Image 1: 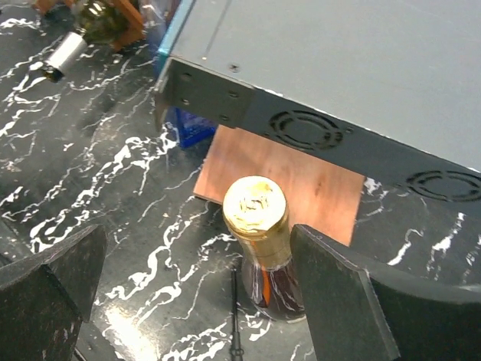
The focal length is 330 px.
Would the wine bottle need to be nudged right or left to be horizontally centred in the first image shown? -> Right
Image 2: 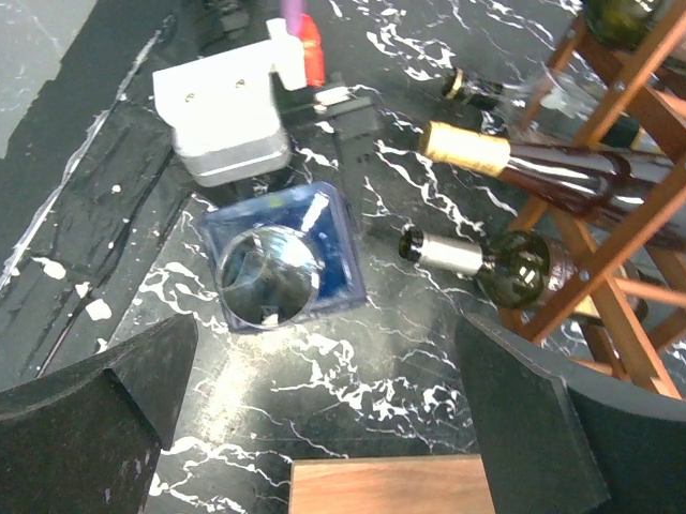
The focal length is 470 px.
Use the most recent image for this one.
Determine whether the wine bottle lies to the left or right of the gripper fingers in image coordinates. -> Right
